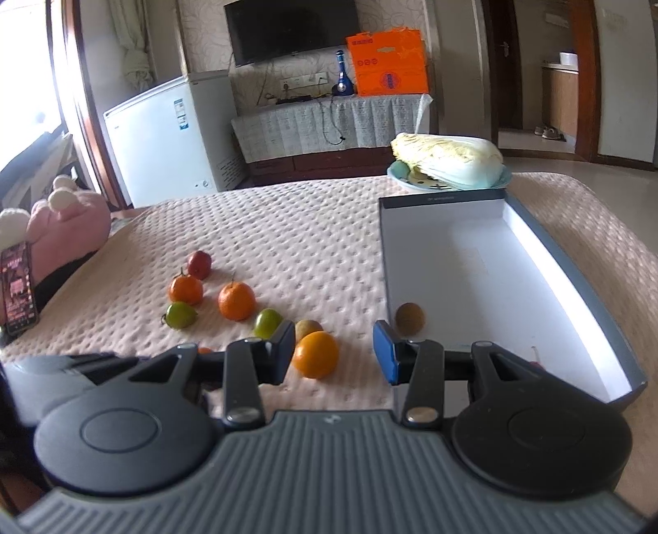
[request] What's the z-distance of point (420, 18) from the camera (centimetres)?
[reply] 153.9 centimetres.
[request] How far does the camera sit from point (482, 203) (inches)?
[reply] 14.1 inches.
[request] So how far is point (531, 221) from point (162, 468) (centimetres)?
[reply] 35.9 centimetres.
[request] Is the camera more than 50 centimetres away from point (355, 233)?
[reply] No.
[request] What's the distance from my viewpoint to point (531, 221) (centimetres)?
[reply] 28.6 centimetres.
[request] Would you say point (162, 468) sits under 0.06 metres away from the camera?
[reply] Yes.
